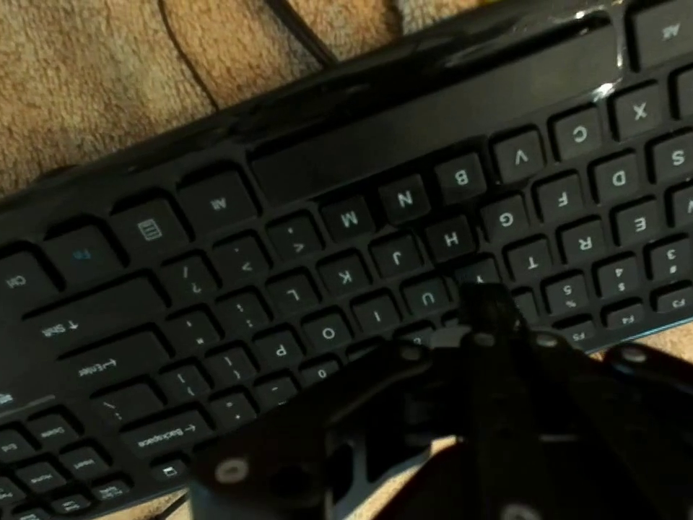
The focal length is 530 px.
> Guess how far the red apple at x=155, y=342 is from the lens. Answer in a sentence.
No red apple in view, so I can't say.
